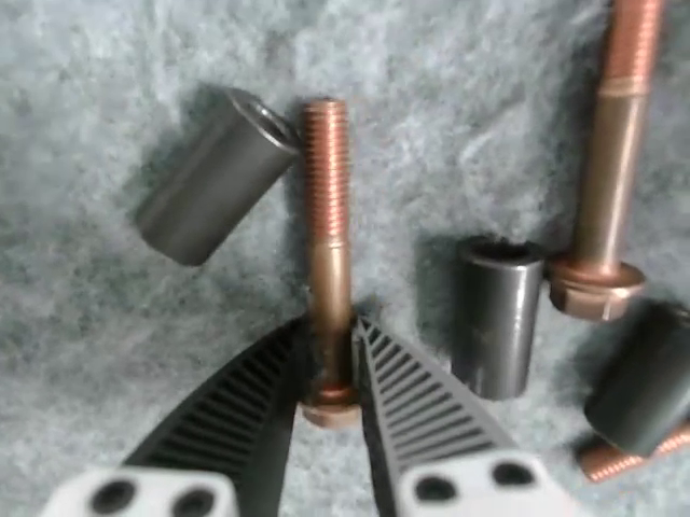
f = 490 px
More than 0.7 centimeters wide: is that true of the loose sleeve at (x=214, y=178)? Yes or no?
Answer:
Yes
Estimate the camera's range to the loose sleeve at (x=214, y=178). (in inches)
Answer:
3.6 inches
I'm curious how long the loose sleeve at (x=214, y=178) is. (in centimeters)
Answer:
3.6 centimeters
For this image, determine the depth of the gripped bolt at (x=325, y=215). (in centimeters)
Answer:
10.0 centimeters
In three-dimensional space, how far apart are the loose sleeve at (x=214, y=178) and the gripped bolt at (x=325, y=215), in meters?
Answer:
0.023 meters
